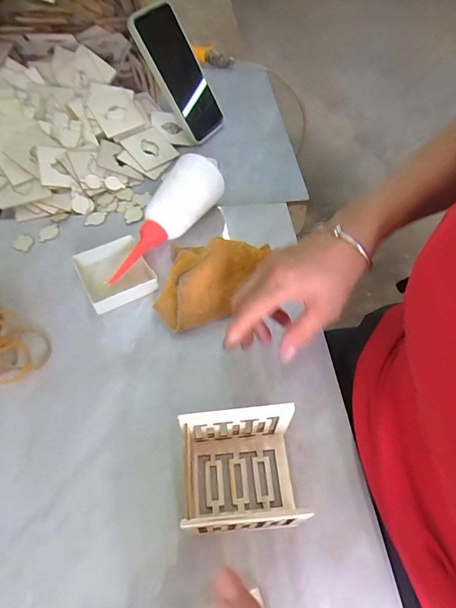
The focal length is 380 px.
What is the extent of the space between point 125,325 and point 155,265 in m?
0.095

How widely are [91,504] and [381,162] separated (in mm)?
1870

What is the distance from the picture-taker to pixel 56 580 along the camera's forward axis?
0.263 metres

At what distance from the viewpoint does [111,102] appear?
1.894 ft

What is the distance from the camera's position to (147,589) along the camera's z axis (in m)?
0.261

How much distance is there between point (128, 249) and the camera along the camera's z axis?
1.449 feet

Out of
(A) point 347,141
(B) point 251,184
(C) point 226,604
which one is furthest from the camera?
(A) point 347,141

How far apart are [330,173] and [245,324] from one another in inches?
60.98

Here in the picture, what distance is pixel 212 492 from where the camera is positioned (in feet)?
0.963

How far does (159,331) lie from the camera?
0.380m

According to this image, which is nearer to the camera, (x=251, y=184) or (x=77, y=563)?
(x=77, y=563)

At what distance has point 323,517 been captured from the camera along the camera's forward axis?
0.285 metres

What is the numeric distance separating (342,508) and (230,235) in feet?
1.012

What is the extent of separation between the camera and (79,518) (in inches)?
11.25

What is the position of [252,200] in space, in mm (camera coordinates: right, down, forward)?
(32, -134, 494)

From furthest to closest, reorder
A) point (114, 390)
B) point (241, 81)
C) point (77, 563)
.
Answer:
point (241, 81)
point (114, 390)
point (77, 563)

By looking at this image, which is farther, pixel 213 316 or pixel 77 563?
pixel 213 316

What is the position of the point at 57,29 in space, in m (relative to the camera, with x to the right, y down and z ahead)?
(-0.264, -0.427, 0.591)

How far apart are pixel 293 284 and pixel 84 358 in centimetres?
21.4

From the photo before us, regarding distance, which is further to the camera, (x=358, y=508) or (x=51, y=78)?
(x=51, y=78)

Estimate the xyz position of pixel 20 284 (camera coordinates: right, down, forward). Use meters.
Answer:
(-0.226, -0.021, 0.415)

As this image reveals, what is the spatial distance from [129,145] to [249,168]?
7.08 inches

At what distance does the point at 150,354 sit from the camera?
36.6 cm
